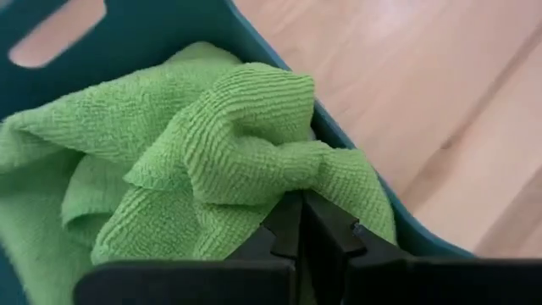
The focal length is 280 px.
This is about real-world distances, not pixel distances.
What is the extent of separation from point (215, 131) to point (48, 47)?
7.17 inches

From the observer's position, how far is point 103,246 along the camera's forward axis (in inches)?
3.75

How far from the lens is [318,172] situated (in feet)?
0.31

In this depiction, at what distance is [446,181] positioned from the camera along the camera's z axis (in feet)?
0.54

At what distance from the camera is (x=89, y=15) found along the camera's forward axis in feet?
0.61

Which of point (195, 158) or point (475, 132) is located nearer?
point (195, 158)

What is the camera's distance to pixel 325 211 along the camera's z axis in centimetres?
8.2

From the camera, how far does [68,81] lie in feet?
0.48

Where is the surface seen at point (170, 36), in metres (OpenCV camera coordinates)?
(-0.056, -0.064, 0.148)

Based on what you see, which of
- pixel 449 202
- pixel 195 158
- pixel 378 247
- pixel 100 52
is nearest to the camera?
pixel 378 247

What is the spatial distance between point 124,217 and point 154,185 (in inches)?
0.65

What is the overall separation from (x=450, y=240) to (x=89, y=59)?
8.89 inches

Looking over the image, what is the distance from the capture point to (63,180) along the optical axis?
0.401 feet

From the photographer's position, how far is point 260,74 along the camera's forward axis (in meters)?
0.10

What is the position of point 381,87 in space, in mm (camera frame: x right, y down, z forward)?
(68, -43, 173)

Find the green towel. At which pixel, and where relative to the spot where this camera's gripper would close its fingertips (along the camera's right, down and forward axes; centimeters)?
(212, 161), offset (-2.9, -1.7, -2.3)

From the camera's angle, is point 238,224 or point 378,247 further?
point 238,224

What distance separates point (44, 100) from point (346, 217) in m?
0.17
